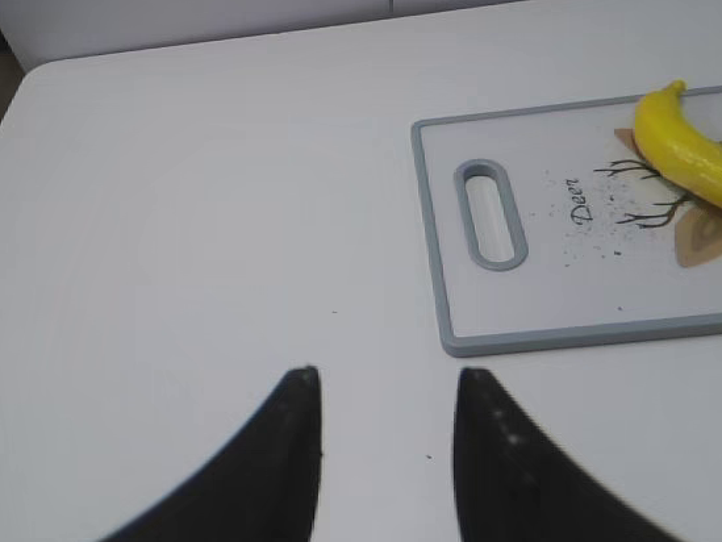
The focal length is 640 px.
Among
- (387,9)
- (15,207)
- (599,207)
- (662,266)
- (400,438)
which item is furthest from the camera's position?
(387,9)

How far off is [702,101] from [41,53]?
2.119 feet

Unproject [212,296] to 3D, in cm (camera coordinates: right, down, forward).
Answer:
(-10.5, 1.8, 46.0)

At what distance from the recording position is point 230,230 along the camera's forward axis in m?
0.500

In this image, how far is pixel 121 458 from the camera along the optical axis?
1.278ft

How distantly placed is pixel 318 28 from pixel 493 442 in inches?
25.77

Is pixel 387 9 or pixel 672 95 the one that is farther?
pixel 387 9

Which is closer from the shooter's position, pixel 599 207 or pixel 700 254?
pixel 700 254

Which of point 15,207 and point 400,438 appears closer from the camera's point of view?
point 400,438

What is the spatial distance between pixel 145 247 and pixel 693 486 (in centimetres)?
39.5

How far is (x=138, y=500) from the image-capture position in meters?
0.372

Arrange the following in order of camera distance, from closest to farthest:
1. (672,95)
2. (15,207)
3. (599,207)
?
(599,207) < (672,95) < (15,207)

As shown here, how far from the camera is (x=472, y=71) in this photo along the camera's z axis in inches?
23.52

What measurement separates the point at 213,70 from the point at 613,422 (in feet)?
1.626

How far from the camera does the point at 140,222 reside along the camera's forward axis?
517 mm

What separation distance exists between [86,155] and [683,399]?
50.8 centimetres

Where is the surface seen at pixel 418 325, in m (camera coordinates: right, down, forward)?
(0.038, 0.036, 0.424)

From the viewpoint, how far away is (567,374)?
0.390 metres

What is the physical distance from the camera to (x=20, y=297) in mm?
480

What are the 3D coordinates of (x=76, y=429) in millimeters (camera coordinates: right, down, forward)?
(-173, 96, 405)

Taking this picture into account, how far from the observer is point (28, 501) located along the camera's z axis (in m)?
0.380

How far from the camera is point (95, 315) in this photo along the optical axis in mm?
462

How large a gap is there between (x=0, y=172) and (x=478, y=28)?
46.8cm
